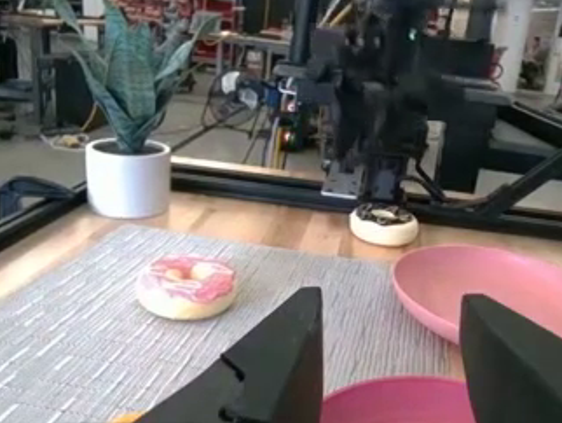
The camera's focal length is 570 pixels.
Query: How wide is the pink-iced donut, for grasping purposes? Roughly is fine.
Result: 8 cm.
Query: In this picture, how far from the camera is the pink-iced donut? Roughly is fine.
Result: 49 cm.
